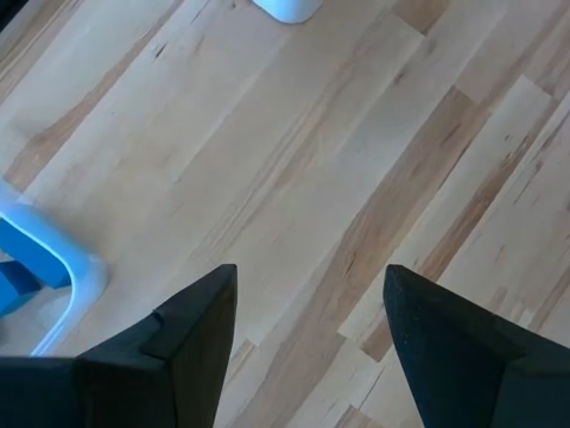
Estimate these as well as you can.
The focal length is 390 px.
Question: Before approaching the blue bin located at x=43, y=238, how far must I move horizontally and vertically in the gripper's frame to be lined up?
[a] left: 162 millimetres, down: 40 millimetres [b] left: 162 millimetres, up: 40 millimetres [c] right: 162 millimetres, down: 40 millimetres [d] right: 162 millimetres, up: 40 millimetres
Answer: [a]

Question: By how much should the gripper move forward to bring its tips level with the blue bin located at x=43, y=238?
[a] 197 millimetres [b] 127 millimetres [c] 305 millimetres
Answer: [b]

